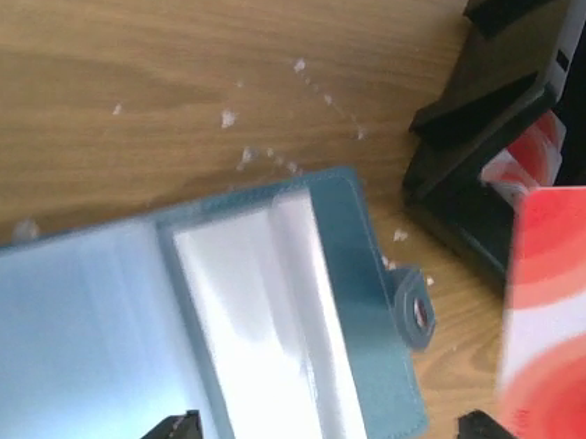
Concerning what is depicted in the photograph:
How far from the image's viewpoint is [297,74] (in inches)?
9.14

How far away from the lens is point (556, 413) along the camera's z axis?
4.71 inches

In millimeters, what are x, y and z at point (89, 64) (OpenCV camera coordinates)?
(-66, -50, 185)

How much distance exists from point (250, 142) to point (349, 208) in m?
0.047

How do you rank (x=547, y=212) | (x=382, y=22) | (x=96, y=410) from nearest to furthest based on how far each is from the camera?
1. (x=547, y=212)
2. (x=96, y=410)
3. (x=382, y=22)

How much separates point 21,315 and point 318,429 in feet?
0.314

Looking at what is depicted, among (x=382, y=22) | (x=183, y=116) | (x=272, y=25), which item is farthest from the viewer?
(x=382, y=22)

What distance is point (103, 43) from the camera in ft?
0.619

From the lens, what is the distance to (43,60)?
0.580 ft

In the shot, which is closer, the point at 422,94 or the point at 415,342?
the point at 415,342

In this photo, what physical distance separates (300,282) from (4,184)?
9.3 cm

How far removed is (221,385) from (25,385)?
55 millimetres

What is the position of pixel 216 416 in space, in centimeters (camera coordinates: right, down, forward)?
(-2.4, 6.1, 16.9)

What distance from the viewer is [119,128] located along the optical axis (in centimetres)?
18.5

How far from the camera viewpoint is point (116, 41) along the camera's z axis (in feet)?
0.628

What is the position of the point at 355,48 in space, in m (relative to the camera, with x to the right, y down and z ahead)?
(0.029, -0.078, 0.253)

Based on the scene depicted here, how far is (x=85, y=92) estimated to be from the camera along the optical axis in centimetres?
18.2

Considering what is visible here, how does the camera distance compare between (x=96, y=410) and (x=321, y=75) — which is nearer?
(x=96, y=410)

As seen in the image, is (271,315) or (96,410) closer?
(96,410)

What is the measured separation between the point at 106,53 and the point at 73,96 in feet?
0.066

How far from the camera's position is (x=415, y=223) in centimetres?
25.3

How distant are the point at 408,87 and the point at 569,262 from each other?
0.175 metres

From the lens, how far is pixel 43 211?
168mm
